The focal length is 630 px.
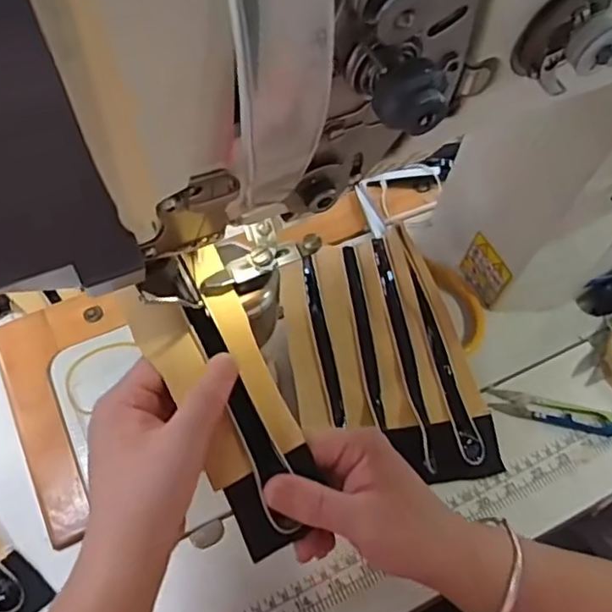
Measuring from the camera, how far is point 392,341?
528 mm

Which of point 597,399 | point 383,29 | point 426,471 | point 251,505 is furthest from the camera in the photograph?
point 597,399

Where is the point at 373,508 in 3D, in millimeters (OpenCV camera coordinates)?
(34, 103, 326)

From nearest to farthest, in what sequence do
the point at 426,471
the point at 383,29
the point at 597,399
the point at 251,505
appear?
the point at 383,29
the point at 251,505
the point at 426,471
the point at 597,399

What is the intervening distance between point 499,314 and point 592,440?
0.138 metres

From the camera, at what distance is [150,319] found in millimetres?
344

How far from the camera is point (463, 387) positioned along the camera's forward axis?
20.04 inches

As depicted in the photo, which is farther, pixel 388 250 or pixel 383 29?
pixel 388 250

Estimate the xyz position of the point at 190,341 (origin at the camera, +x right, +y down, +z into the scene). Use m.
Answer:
(-0.063, 0.019, 0.343)

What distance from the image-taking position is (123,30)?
153mm

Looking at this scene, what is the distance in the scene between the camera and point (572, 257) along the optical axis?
0.553 meters

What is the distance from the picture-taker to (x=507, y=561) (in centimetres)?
36.2

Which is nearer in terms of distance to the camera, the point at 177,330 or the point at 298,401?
the point at 177,330

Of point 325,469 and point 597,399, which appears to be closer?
point 325,469

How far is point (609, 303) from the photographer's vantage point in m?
0.562

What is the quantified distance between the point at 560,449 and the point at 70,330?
1.345 ft

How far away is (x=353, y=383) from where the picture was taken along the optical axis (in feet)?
1.659

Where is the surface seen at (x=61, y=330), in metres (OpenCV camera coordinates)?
(-0.206, 0.020, 0.528)

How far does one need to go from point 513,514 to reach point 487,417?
72 millimetres

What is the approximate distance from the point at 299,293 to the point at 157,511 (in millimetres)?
270

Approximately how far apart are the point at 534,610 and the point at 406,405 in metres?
0.177

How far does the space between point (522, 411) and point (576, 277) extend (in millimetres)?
136

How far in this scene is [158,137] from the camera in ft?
0.614
